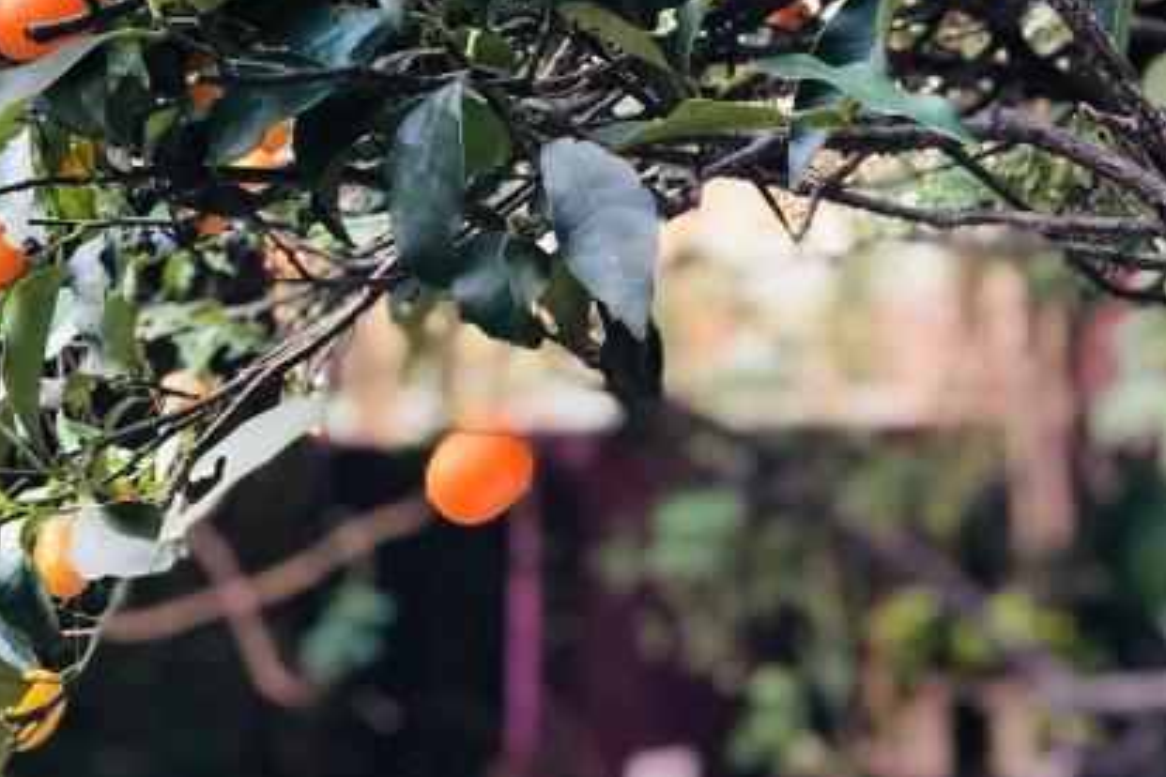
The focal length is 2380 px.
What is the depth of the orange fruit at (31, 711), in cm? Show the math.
Edges: (61, 677), (13, 748)
Actual size ≈ 2.6 cm
Size in pixels = sqrt((61 - 13)^2 + (748 - 677)^2) = 86 px
Distance = focal length * actual size / size in pixels = 2380 * 2.6 / 86 = 72.0 cm
